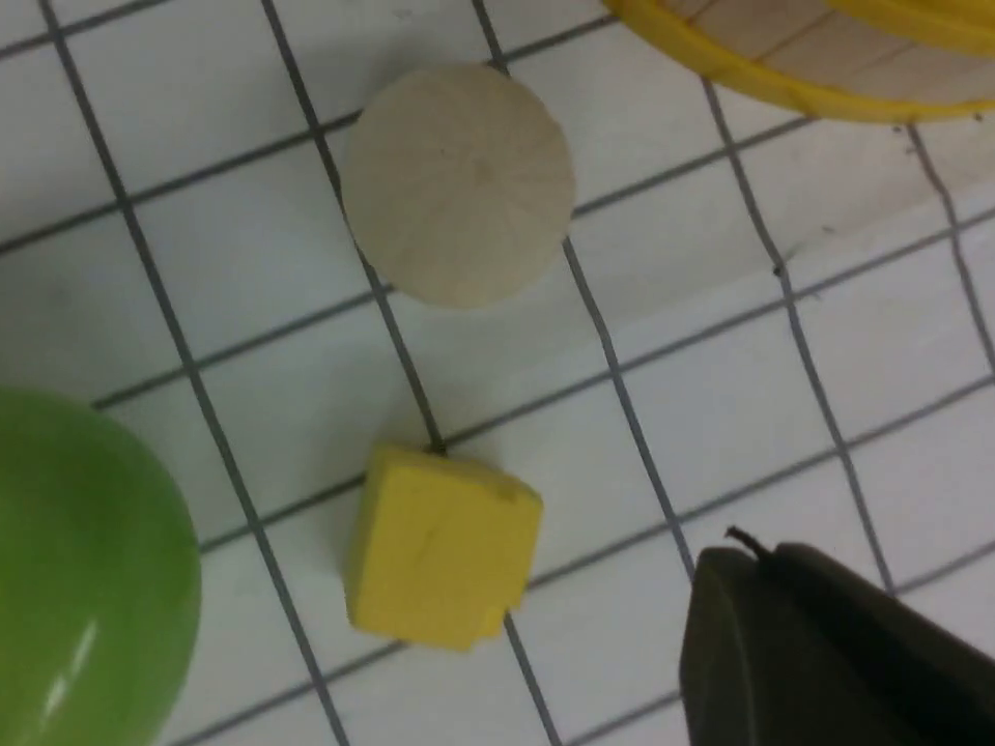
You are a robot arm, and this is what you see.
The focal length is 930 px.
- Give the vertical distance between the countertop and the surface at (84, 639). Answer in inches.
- It's 2.5 in up.
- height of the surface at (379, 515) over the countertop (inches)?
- Its height is 1.2 in.
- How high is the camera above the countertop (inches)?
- It's 8.9 in up.
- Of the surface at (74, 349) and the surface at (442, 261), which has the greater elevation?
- The surface at (442, 261) is higher.
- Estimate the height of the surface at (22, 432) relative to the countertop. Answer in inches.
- It's 2.3 in up.
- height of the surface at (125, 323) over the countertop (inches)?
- Its height is 0.0 in.
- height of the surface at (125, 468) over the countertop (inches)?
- It's 2.1 in up.
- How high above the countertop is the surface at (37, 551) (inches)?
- It's 2.6 in up.
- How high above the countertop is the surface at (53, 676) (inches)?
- Its height is 2.5 in.
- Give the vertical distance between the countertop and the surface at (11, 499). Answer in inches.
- Its height is 2.5 in.
